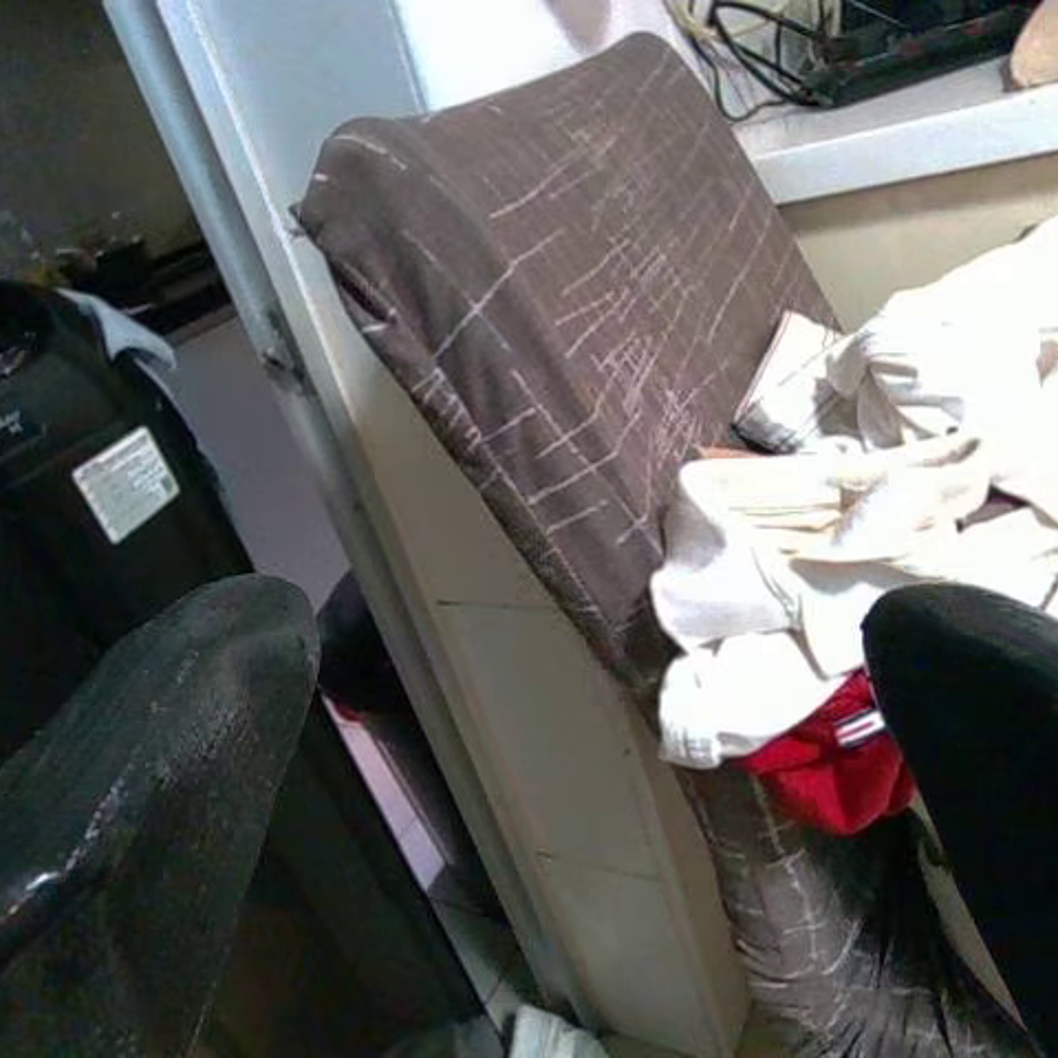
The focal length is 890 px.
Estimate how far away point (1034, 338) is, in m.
0.407
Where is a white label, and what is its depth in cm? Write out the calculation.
Position in the image: (126, 479)
Edges: (106, 450), (149, 517)
Apparent size = sqrt((149 - 106)^2 + (517 - 450)^2) = 80 px
Real size: about 4.7 cm
Distance from the camera = focal length * real size / apparent size = 890 * 4.7 / 80 = 52.3 cm
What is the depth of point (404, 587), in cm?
71.1
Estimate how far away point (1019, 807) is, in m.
0.076
